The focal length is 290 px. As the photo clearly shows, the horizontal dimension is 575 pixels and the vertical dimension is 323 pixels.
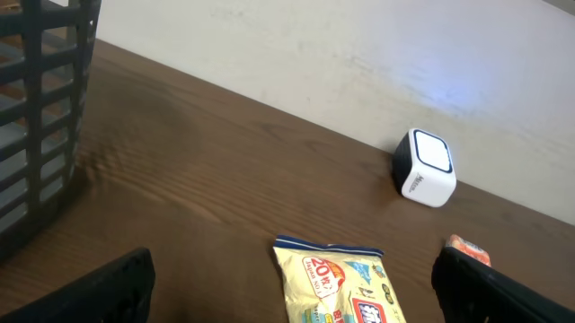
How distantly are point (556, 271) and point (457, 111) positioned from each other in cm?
32.9

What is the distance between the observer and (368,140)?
0.633 metres

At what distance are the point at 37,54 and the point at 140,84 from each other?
36.5 cm

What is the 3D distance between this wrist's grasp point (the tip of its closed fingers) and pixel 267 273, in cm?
20.5

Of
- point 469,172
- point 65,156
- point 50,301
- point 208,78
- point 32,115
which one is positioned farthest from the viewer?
point 469,172

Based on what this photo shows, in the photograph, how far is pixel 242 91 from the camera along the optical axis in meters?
0.599

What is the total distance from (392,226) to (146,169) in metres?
0.339

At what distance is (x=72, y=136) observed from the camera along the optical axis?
0.210m

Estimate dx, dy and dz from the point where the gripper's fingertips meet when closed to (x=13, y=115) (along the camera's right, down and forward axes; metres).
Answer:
(-0.143, -0.058, 0.055)

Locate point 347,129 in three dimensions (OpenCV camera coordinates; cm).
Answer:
(12.3, -7.0, 62.4)

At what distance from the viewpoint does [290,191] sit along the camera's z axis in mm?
402

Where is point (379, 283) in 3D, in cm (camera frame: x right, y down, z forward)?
(8.9, 12.0, 28.6)

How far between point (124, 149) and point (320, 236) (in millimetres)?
258

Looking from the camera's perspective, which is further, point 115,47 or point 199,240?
point 115,47

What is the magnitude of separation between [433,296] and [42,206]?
0.399 m

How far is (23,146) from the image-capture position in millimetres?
167

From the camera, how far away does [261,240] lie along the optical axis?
1.037 ft

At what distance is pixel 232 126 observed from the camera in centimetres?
48.4

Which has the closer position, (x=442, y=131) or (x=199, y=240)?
(x=199, y=240)

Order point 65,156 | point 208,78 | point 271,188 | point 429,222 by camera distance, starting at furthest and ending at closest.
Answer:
point 208,78
point 429,222
point 271,188
point 65,156

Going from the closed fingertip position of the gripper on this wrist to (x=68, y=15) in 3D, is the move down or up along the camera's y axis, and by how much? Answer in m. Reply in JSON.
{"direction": "up", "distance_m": 0.113}

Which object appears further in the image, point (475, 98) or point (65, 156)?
point (475, 98)

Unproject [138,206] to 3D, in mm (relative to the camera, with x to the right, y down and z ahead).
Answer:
(-151, 45, 290)

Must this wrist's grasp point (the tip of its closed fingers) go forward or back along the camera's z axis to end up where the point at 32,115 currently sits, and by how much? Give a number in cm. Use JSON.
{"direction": "forward", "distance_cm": 6.7}

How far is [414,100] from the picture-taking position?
0.578 meters

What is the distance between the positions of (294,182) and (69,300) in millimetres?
363

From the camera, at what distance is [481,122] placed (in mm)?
591
